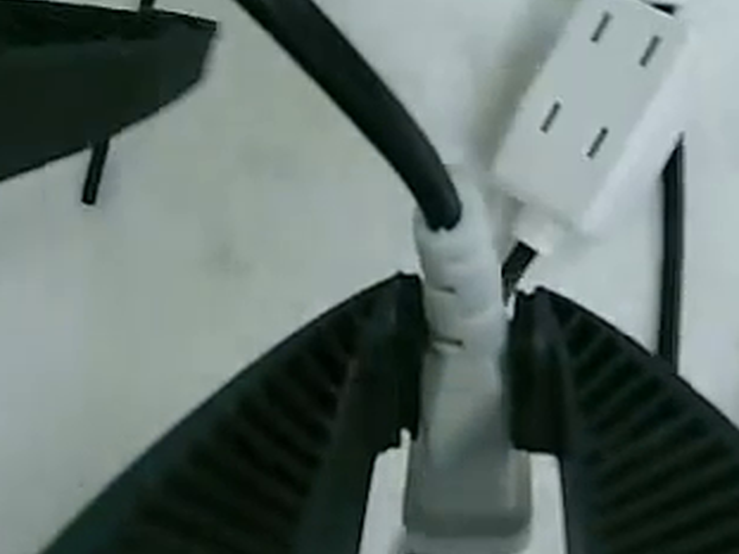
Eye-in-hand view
1. quick check: the pale two-prong plug near [459, 474] or the surface at [597, 436] closer to cam?
The surface at [597, 436].
2. quick check: the surface at [433, 241] or the tilted white outlet near [599, 105] closer to cam?
The surface at [433, 241].
3. quick check: the surface at [345, 341] or the surface at [450, 63] closer to cam?
The surface at [345, 341].
4. camera to the surface at [699, 122] distance pls
Use inches.
9.2 inches.
5. What depth does the camera see the surface at [181, 410] at? Use inches.
9.9 inches.
6. What's the depth of the surface at [333, 172] in this frame? Use inches.
9.9 inches.
